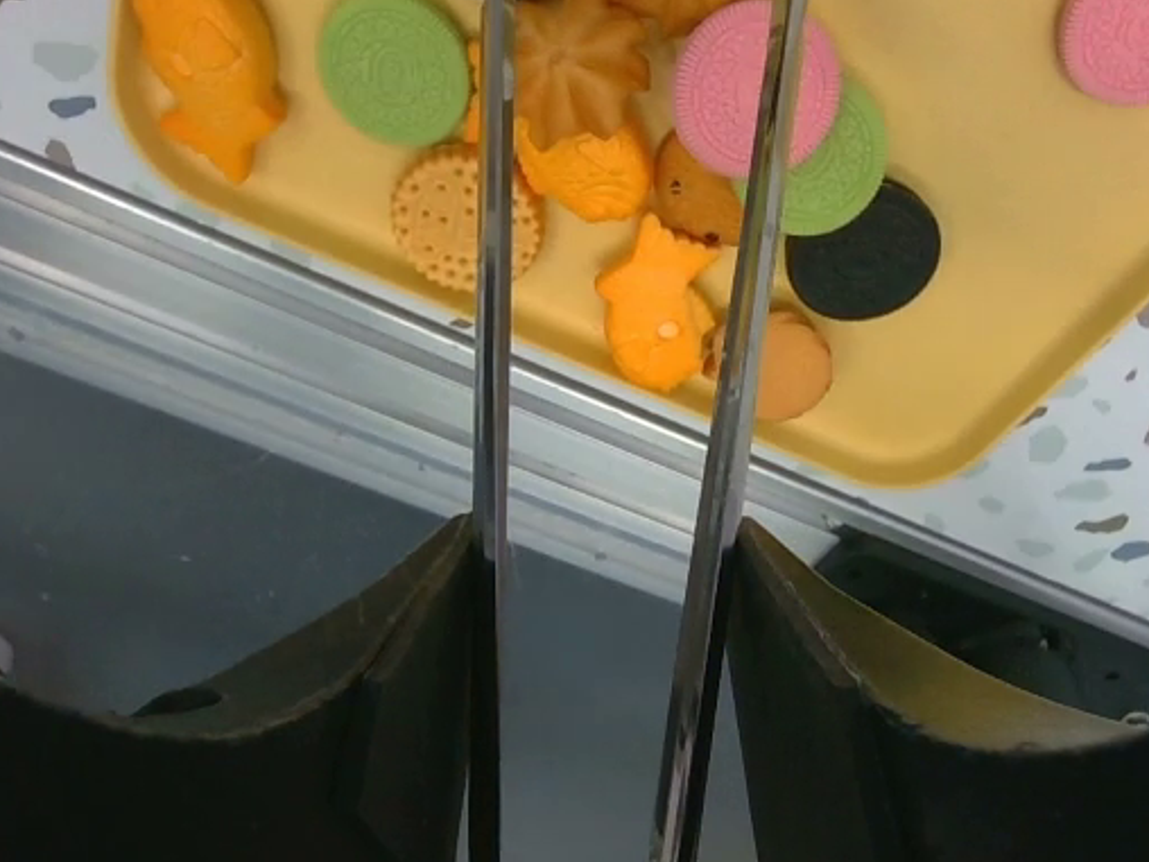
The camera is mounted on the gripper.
[request] Cropping slivers off the image's lower edge, which object is lost sooner, the black disc at (858, 270) or the green disc at (392, 53)?
[reply] The black disc
[request] Which half of the photo would a careless crop have to discard to lose the black disc at (858, 270), left or right?
[reply] Right
[request] Which side edge, left or right, could the black disc at (858, 270) reach with the shorter sideways trip?
[reply] Right
